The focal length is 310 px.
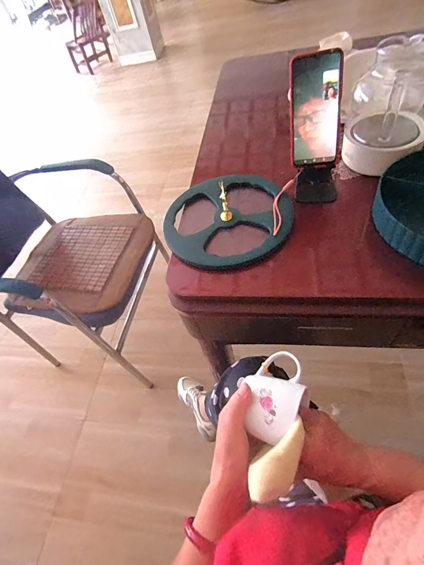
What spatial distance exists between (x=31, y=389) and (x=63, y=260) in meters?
0.625

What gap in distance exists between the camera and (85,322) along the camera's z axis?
89.5 centimetres

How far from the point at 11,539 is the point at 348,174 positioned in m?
1.417

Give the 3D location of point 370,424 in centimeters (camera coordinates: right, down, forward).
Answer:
(54.7, 49.0, 105.6)

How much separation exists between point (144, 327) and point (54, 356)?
0.394 meters

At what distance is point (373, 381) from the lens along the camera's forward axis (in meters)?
1.067

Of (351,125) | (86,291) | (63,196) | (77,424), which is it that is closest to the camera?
(351,125)

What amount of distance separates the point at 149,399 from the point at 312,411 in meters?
0.910

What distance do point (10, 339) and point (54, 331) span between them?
1.113ft

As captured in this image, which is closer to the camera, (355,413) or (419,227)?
(419,227)

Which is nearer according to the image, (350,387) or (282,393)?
(282,393)

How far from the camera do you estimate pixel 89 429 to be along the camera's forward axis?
116.2cm

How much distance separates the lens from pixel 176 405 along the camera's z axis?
116.0 centimetres

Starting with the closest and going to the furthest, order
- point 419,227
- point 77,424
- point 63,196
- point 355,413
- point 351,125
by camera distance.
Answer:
point 419,227 → point 351,125 → point 355,413 → point 77,424 → point 63,196

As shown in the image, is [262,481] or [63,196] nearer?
[262,481]

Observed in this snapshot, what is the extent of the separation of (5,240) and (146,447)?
875mm

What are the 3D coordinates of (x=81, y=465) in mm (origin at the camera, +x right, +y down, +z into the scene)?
(-463, 649, 1084)

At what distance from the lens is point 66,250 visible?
3.595 ft

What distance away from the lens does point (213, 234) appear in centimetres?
56.5

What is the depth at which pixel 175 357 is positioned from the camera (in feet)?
4.454

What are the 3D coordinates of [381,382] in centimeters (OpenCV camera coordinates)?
(58.5, 34.3, 105.7)

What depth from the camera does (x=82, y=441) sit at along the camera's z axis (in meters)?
1.137

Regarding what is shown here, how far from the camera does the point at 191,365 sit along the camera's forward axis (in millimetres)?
1304
